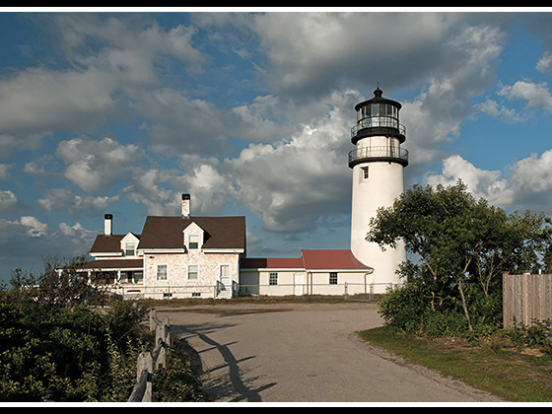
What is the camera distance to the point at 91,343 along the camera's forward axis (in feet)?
30.9

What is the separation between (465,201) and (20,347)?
12.3 metres

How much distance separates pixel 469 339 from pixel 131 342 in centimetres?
893

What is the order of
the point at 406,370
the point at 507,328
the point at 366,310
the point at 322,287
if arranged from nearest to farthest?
the point at 406,370, the point at 507,328, the point at 366,310, the point at 322,287

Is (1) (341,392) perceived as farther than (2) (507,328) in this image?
No

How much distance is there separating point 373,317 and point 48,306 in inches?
530

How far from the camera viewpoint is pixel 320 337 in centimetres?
1509

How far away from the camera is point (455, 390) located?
321 inches

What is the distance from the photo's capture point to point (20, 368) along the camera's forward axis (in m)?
7.57

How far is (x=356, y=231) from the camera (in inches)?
1495

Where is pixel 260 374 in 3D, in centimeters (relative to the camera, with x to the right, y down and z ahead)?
(-31, 340, 972)

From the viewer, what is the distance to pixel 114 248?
40732 mm

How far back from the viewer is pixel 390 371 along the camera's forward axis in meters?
9.88

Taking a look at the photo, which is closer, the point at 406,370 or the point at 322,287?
the point at 406,370

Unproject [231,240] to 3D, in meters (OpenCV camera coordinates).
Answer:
(-3.37, 2.49, 36.06)

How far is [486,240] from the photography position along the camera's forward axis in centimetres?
1367

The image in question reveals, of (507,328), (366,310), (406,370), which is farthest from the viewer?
(366,310)

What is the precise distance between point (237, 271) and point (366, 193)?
11.5 metres

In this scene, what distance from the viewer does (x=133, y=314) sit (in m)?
12.9

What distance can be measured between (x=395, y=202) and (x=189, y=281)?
2293cm

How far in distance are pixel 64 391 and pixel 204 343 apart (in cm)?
675

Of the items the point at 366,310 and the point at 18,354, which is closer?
the point at 18,354

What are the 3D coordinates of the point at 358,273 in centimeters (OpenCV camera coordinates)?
(640, 518, 3705)
